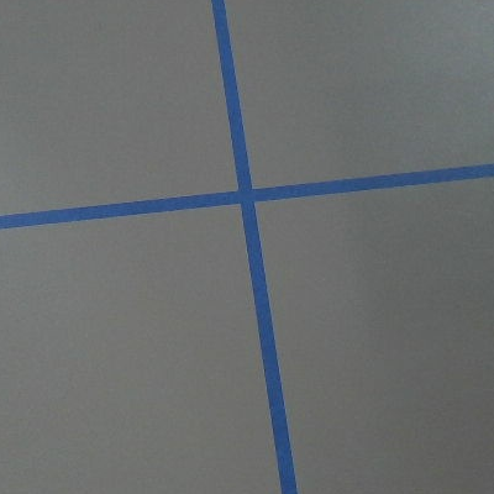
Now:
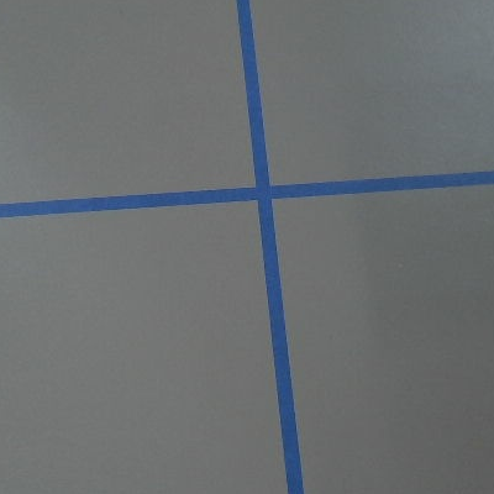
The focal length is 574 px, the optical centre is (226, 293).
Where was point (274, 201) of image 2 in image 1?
[257, 204]
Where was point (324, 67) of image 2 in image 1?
[301, 70]
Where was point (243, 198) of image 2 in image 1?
[227, 202]
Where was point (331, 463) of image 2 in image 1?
[323, 460]
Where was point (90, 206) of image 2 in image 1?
[76, 216]
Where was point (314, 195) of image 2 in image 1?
[296, 197]
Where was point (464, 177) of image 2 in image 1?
[444, 173]
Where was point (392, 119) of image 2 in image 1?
[370, 119]
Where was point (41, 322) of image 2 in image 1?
[31, 333]
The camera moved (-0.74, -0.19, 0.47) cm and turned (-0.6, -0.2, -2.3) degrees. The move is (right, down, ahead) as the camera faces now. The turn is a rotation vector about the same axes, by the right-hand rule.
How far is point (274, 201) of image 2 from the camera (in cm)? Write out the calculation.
Match in image 1: (257, 204)
Lens distortion: small
Without the rotation = (257, 204) rotated by (0.6, 0.2, 2.3) degrees = (263, 199)
Parallax in x = 263 - 274 = -11 px
Pixels from centre = 263 - 226 = 37 px
Depth = (focal length · move right - pixels from centre · move ahead) / parallax = (574 · (-0.74) - 37 · 0.47) / (-11) = (-424.76 - 17.39) / (-11) = -442.15 / (-11) = 40.2 cm
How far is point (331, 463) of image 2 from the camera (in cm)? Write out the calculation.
Match in image 1: (323, 460)
Lens distortion: small
Without the rotation = (323, 460) rotated by (0.6, 0.2, 2.3) degrees = (318, 457)
Parallax in x = 318 - 331 = -13 px
Pixels from centre = 318 - 226 = 92 px
Depth = (focal length · move right - pixels from centre · move ahead) / parallax = (574 · (-0.74) - 92 · 0.47) / (-13) = (-424.76 - 43.24) / (-13) = -468 / (-13) = 36.0 cm
